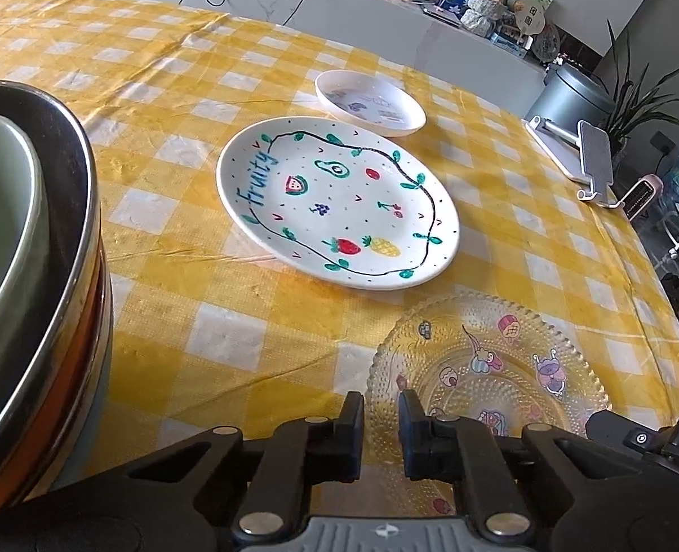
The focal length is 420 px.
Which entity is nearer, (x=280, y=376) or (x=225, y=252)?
(x=280, y=376)

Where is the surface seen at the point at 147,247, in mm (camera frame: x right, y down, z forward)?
(-89, -14, 180)

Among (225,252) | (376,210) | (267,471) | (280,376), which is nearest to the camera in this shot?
(267,471)

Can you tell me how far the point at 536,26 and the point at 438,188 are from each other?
1.493 metres

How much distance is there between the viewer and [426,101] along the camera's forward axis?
38.7 cm

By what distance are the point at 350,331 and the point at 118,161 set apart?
0.160 meters

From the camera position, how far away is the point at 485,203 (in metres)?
0.296

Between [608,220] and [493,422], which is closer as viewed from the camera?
[493,422]

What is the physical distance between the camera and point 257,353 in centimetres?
16.5

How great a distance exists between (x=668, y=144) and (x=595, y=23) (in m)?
0.807

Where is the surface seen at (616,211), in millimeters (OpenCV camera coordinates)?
(312, -79, 401)

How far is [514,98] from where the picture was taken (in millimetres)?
1353

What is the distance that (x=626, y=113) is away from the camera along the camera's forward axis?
133.4cm

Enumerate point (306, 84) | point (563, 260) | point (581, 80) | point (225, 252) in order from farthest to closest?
point (581, 80), point (306, 84), point (563, 260), point (225, 252)

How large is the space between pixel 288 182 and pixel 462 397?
5.68 inches

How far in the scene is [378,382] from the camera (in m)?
0.164

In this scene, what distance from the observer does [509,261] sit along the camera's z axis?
10.22 inches

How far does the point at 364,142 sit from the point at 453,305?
13.4 centimetres

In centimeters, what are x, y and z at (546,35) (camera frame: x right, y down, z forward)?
(76.9, -95.5, 129.9)

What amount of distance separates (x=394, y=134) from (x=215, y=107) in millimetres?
131

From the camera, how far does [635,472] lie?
0.063 meters

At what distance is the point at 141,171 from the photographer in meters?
0.209

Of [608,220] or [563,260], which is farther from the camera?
[608,220]
